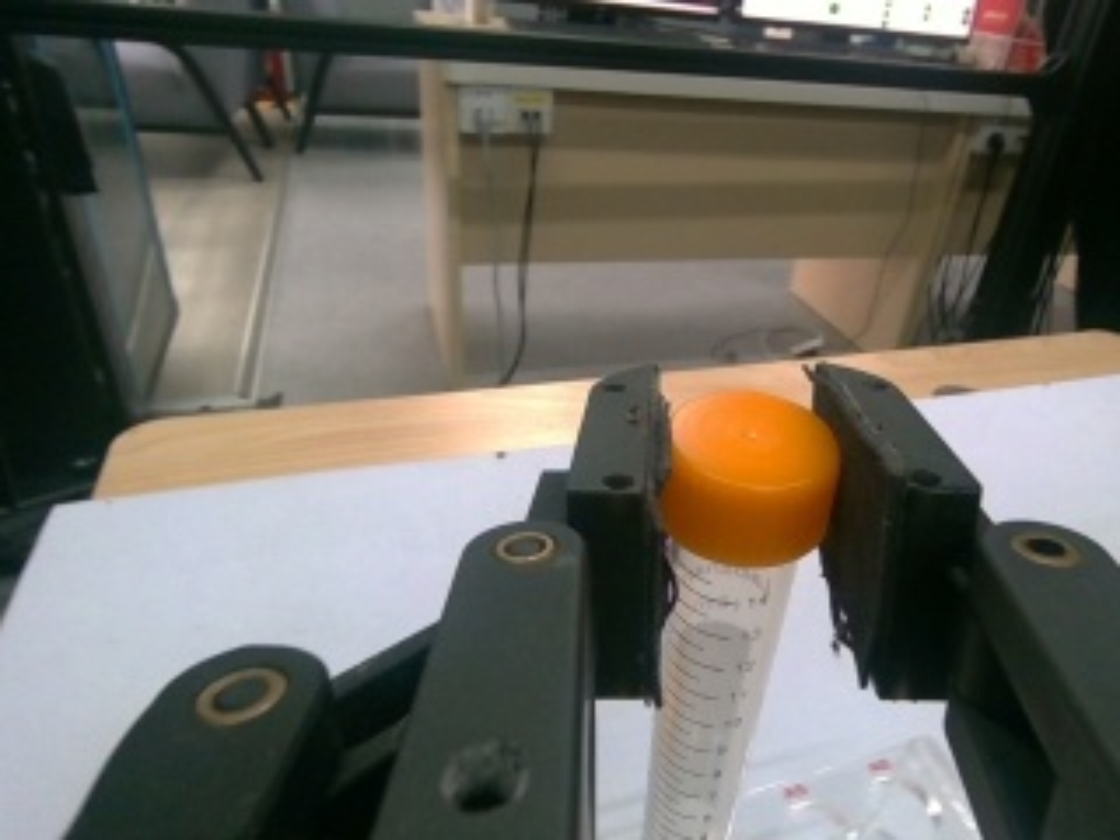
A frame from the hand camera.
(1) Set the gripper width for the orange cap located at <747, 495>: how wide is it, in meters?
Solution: Around 0.02m.
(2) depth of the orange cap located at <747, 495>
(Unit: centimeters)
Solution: Around 9cm.
